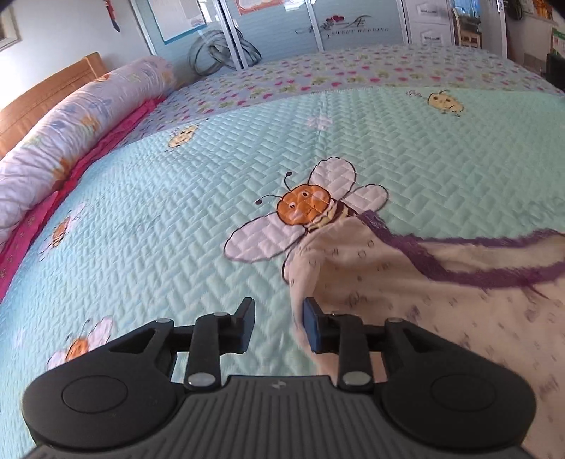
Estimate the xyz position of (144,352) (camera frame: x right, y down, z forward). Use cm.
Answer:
(-4.1, 3.3, 6.8)

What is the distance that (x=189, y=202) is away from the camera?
35.0 centimetres

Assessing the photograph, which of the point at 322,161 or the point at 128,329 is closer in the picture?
the point at 128,329

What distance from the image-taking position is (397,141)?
329mm

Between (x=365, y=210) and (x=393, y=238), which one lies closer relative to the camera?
(x=393, y=238)

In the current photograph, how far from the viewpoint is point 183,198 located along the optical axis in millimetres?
363

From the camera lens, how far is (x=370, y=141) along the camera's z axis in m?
0.345

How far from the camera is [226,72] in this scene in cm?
176.2

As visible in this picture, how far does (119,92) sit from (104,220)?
717 mm

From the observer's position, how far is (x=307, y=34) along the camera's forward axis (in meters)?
1.443

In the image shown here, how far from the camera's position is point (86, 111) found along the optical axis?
25.83 inches

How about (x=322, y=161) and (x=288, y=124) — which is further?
(x=288, y=124)

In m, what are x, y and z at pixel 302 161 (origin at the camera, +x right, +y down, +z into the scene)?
(0.032, -0.109, 0.346)

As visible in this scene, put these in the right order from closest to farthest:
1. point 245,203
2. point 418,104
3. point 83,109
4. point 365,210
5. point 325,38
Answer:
point 365,210, point 245,203, point 418,104, point 83,109, point 325,38

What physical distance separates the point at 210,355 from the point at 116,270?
313 millimetres

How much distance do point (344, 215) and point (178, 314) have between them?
0.187 metres

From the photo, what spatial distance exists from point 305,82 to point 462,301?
675 millimetres

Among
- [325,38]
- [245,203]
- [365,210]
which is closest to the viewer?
[365,210]

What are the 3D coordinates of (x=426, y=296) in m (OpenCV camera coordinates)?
(0.107, 0.039, 0.170)

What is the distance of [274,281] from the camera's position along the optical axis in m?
0.227

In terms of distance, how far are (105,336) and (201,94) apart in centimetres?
92.8

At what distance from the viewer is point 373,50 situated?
789 mm

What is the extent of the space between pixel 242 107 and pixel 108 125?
55.8cm
